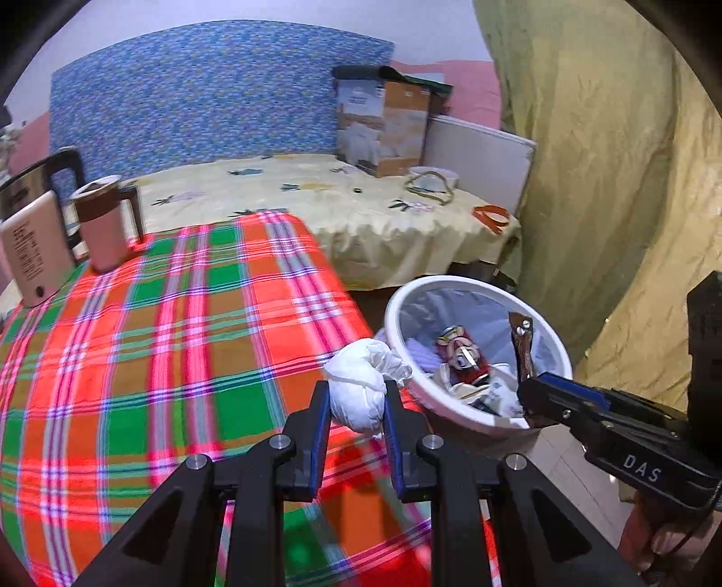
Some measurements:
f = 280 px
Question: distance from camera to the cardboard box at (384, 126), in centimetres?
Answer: About 103.9 cm

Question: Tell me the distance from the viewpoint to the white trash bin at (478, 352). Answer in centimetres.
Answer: About 35.2 cm

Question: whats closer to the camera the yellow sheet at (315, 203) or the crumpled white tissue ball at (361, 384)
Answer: The crumpled white tissue ball

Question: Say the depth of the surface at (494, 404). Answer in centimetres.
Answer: About 25.9 cm

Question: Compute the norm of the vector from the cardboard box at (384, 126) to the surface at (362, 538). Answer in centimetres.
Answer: About 135.0 cm

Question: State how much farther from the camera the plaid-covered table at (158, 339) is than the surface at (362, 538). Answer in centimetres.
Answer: About 9.2 cm

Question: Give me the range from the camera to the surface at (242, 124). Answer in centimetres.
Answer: About 106.6 cm

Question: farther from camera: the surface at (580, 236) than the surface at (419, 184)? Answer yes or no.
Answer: No

